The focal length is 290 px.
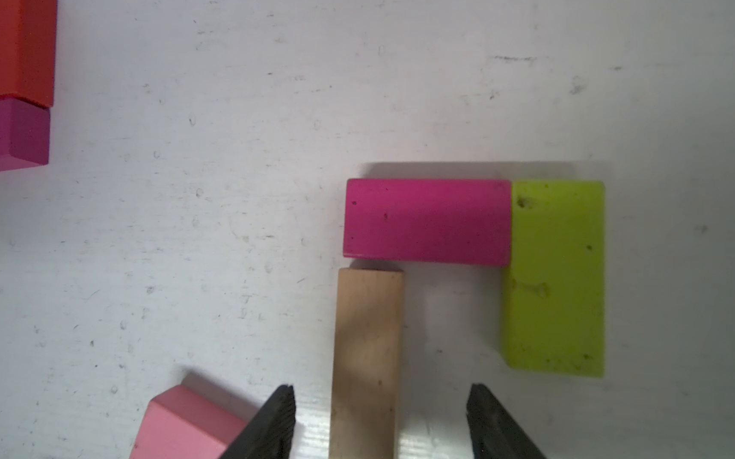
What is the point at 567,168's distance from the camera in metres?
0.109

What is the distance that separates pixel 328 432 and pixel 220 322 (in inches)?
2.60

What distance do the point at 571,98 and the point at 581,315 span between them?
78 mm

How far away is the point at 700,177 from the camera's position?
99 mm

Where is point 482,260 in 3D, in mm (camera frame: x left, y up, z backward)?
(-41, -10, -100)

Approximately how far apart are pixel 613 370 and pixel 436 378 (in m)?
0.064

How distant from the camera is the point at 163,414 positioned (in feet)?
0.395

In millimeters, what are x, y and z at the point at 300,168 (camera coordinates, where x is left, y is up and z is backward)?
(30, 26, -132)

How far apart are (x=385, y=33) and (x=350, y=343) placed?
12.4 centimetres

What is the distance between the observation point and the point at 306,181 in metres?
0.131

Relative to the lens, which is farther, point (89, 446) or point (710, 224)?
point (89, 446)

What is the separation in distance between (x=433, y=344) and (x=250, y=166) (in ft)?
0.360

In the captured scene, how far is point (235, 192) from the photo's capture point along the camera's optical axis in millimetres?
138

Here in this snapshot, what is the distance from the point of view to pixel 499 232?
0.099 m

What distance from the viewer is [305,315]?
0.416 feet

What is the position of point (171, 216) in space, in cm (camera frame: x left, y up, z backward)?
(9.4, 0.5, -14.5)

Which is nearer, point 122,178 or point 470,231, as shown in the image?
point 470,231

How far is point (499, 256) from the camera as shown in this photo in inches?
3.87

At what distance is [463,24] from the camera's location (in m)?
0.123

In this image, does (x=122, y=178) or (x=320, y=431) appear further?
(x=122, y=178)

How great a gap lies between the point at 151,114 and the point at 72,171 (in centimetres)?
5.3
